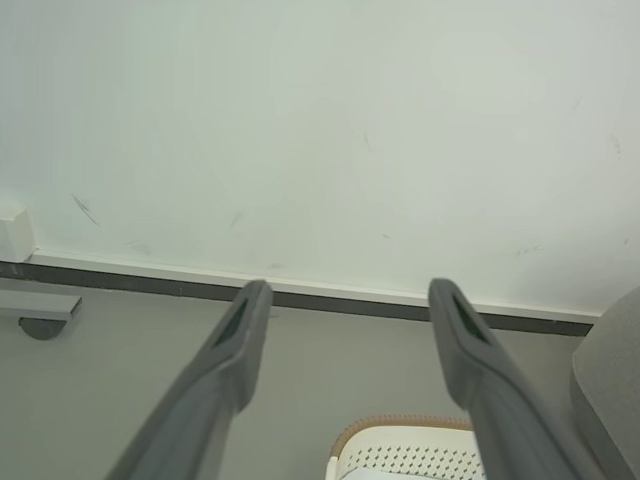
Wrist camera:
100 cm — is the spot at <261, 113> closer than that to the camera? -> Yes
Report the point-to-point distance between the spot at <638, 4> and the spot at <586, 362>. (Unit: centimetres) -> It's about 55.2 cm.
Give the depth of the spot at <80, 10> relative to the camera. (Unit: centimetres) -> About 57.6 cm from the camera.
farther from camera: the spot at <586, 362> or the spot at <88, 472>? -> Farther: the spot at <586, 362>
